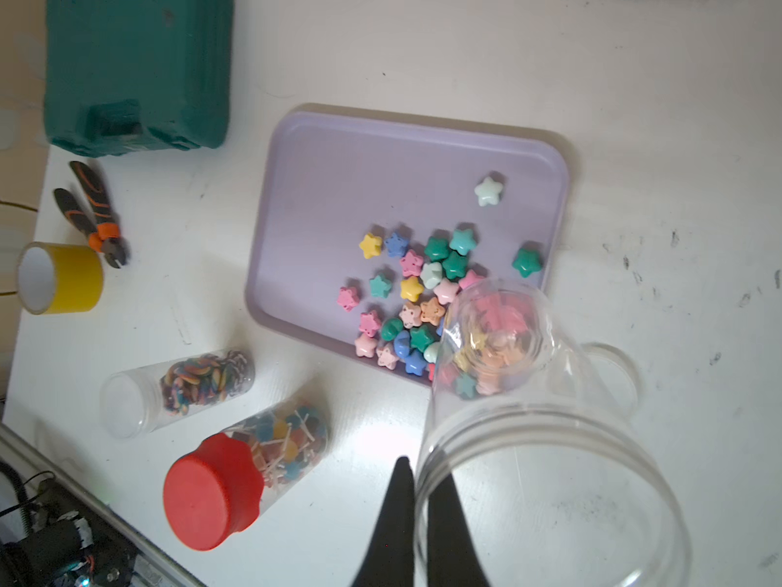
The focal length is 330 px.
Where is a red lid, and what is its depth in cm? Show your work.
Position in the image: (213, 485)
Edge pixels: (167, 519), (254, 465)
Size in pixels = √((254 − 167)² + (519 − 465)²) = 102 px
True size ≈ 7.8 cm
Distance from the camera = focal length × true size / size in pixels = 330 × 7.8 / 102 = 25.2 cm
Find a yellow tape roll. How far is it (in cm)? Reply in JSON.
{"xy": [60, 276], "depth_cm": 43.8}
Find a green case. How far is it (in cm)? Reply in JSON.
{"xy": [138, 62], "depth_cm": 37.4}
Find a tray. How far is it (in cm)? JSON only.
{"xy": [357, 176], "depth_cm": 34.5}
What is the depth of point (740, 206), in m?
0.248
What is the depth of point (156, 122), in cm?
36.5
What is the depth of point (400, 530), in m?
0.068
